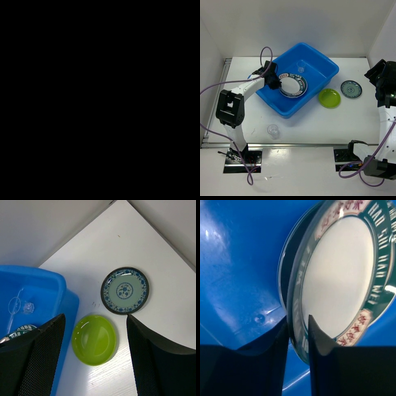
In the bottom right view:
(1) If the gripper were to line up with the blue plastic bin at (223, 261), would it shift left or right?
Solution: left
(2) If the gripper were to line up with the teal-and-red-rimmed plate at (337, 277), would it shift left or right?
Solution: right
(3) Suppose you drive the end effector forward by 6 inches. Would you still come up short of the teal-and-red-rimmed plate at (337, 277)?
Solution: no
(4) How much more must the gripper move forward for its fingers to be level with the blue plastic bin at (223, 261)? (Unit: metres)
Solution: 0.060 metres
